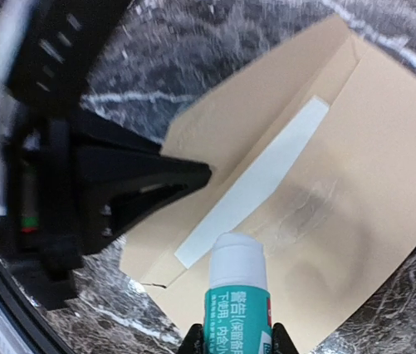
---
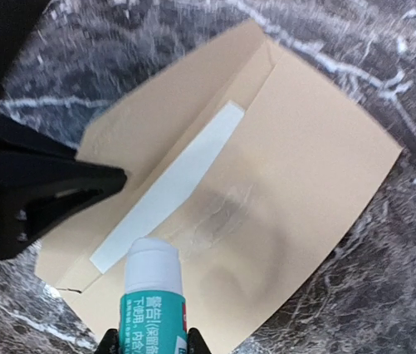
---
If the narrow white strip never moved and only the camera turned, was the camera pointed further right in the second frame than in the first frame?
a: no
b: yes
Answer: b
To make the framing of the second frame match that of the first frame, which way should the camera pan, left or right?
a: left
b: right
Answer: a
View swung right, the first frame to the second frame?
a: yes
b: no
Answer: a
